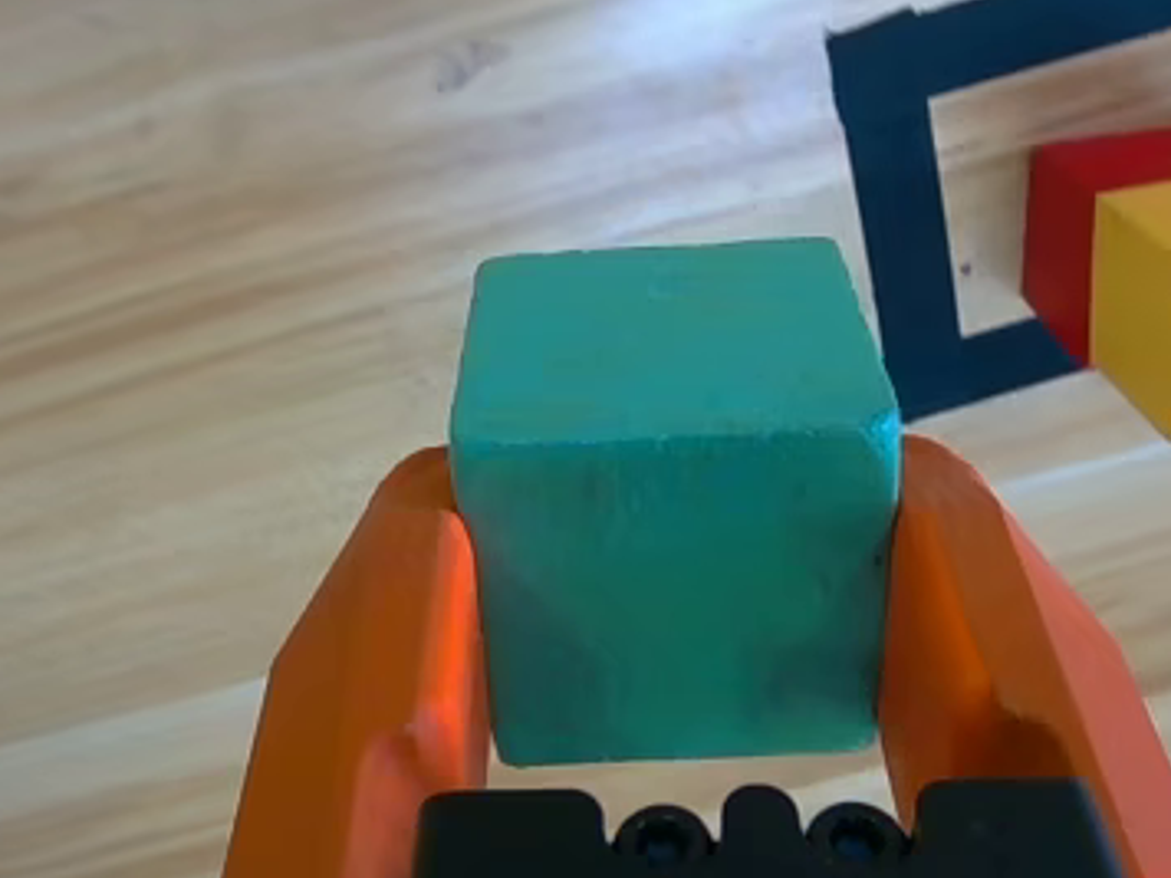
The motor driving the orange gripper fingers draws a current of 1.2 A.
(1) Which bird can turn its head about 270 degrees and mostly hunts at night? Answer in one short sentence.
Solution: The owl can do that.
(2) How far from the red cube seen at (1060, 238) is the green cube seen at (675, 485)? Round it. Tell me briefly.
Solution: ~8 inches
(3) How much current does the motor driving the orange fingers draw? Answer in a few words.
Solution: 1.2 A
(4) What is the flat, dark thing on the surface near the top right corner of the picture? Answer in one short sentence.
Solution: It is a dark blue outline that looks like tape.
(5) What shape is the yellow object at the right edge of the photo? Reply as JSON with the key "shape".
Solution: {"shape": "cube"}
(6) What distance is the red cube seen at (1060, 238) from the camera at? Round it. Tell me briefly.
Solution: I'd say 11 inches.
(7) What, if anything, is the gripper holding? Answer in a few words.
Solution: A teal green cube
